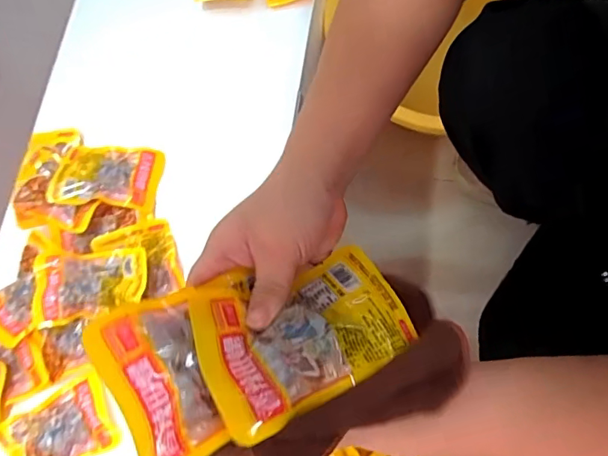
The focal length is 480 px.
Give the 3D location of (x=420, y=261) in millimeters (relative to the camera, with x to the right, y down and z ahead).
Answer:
(159, 45, 632)

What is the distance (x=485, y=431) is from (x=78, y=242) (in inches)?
19.19

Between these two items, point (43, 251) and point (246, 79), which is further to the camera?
point (246, 79)

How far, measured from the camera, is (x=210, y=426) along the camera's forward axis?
244 millimetres

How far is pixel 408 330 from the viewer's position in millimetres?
283

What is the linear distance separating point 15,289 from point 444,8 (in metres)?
0.538

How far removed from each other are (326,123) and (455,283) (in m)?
0.393

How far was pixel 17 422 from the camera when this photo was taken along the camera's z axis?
1.771 ft

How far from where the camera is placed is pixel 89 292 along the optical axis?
54.3 cm

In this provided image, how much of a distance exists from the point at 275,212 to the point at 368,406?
0.116 metres

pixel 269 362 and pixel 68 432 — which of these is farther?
pixel 68 432

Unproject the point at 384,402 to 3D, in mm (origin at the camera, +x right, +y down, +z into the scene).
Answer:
(43, 91, 248)

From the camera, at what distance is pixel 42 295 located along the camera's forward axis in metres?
0.547

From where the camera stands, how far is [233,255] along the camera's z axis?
0.280 m

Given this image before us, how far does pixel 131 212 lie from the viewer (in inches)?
23.29

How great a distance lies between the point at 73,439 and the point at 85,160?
1.024 ft

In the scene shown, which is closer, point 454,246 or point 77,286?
point 77,286

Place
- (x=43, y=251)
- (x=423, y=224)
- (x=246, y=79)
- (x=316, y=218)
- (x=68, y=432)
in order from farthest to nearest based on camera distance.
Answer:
(x=246, y=79)
(x=423, y=224)
(x=43, y=251)
(x=68, y=432)
(x=316, y=218)

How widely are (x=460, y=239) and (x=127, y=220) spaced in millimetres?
429

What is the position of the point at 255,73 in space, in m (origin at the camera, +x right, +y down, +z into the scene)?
(-0.070, -0.232, 0.720)

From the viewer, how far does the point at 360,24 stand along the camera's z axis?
317mm

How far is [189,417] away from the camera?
0.241 m

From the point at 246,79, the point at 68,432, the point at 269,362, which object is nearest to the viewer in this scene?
the point at 269,362
